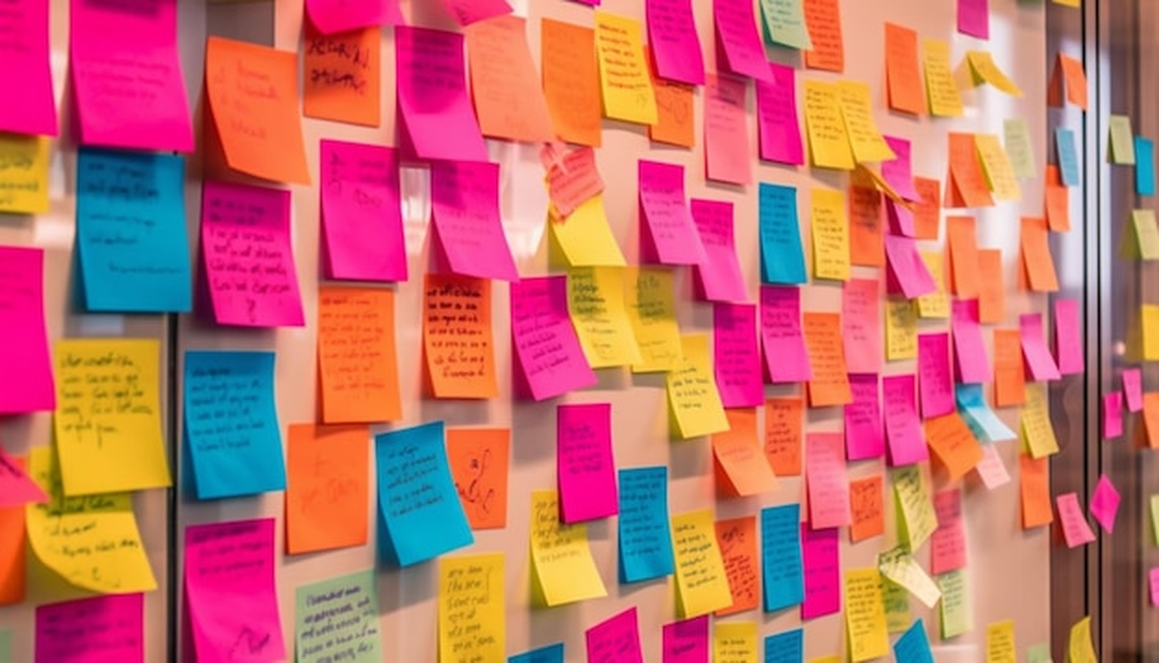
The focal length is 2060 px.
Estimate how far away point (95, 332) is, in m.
0.999
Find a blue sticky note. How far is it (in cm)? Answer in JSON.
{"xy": [132, 232], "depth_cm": 100.6}
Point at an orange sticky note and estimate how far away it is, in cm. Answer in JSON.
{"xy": [256, 108], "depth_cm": 106.3}
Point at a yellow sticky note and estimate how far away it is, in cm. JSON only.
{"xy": [108, 415], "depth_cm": 100.2}
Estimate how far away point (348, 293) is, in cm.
112.2
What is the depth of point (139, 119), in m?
1.005
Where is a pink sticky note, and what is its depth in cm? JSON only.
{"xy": [249, 256], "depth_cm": 106.2}
